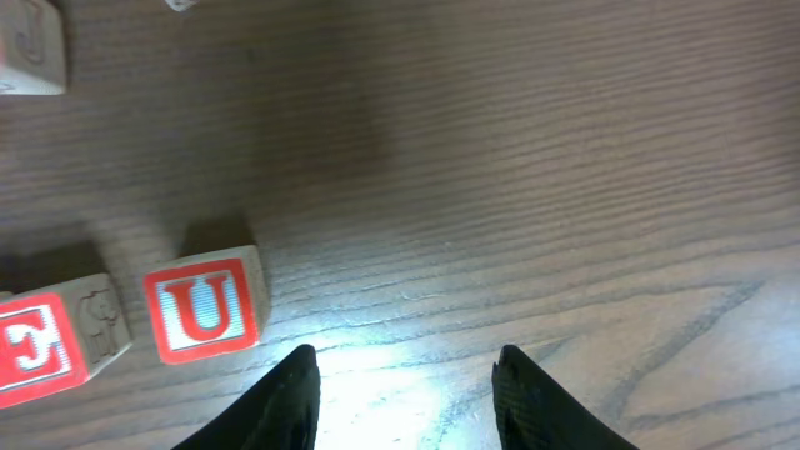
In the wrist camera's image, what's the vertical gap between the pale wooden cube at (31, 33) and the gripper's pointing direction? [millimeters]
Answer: In the tool frame, the up-or-down offset from the tool line to the pale wooden cube at (31, 33) is 71 millimetres up.
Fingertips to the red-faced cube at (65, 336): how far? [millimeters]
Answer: The distance separating the red-faced cube at (65, 336) from the fingertips is 103 millimetres.
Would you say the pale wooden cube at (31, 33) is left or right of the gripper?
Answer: Relative to my fingers, the pale wooden cube at (31, 33) is on my left.
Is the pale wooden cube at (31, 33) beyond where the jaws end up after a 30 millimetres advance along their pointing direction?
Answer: Yes.
